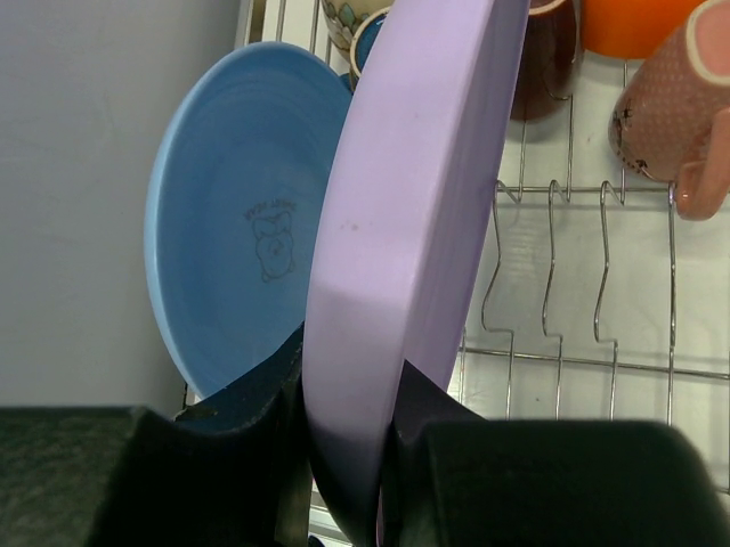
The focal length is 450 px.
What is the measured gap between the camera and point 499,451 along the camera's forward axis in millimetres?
33

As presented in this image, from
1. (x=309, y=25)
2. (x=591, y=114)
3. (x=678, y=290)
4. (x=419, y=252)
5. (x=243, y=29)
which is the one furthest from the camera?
(x=243, y=29)

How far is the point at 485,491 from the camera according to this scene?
1.21 inches

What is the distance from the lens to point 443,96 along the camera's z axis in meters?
0.075

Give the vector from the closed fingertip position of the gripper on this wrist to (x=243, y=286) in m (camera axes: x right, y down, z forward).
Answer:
(-0.055, -0.013, 0.077)

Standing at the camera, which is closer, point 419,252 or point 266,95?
point 419,252

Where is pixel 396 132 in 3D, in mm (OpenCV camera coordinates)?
(6, -25, 76)

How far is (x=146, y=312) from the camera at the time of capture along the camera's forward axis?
37.3cm

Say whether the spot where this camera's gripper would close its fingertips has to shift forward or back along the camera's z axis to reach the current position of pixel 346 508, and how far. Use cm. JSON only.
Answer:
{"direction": "back", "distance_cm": 5.6}

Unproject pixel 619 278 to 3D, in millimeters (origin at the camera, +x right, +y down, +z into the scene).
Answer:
(171, 1, 296)

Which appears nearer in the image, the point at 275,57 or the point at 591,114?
the point at 275,57

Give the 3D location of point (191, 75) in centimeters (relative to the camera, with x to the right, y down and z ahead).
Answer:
(-15.4, -17.9, 39.4)

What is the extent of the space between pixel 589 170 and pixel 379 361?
29.1cm

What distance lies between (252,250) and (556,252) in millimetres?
206

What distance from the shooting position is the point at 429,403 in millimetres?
82

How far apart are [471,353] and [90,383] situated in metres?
0.280

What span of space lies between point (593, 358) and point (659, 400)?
46 millimetres

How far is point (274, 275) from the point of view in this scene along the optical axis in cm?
24.9

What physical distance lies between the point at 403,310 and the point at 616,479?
46mm

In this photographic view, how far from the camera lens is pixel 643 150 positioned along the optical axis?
0.248 meters

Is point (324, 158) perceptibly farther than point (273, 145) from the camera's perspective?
Yes

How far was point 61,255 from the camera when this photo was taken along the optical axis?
297 millimetres

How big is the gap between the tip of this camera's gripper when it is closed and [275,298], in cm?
10.9

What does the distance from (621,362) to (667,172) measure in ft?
0.402

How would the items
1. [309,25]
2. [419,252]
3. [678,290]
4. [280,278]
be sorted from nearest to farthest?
[419,252] < [280,278] < [678,290] < [309,25]

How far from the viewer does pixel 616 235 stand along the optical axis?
299mm

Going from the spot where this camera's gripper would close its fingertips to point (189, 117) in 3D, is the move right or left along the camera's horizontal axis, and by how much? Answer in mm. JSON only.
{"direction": "left", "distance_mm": 60}
